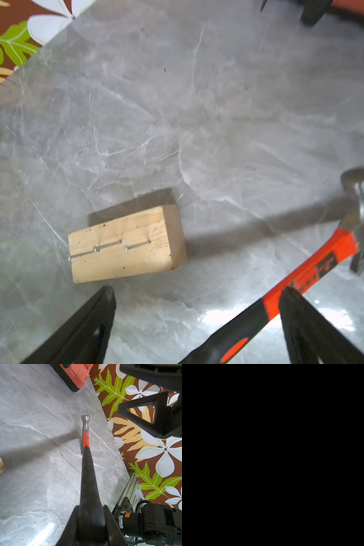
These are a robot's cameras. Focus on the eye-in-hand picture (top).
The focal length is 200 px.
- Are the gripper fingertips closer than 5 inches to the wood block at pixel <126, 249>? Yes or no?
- no
